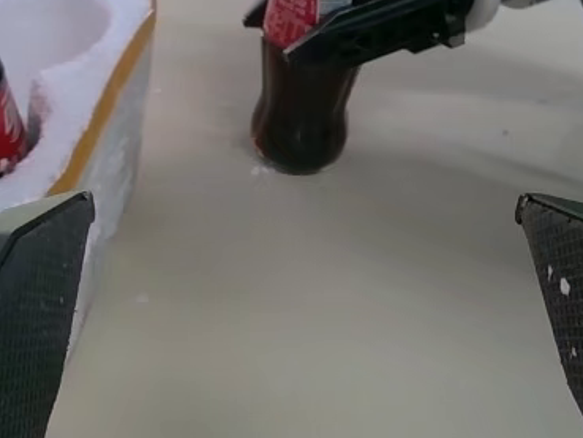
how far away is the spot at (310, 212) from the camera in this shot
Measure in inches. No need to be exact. approx. 13 in
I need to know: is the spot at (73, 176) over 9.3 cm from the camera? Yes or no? yes
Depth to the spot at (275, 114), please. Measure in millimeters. approx. 331 mm
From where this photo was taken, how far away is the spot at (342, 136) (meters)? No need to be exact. approx. 0.35 m
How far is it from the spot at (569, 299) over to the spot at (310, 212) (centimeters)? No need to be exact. approx. 24 cm
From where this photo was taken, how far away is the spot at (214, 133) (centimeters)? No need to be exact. approx. 37 cm
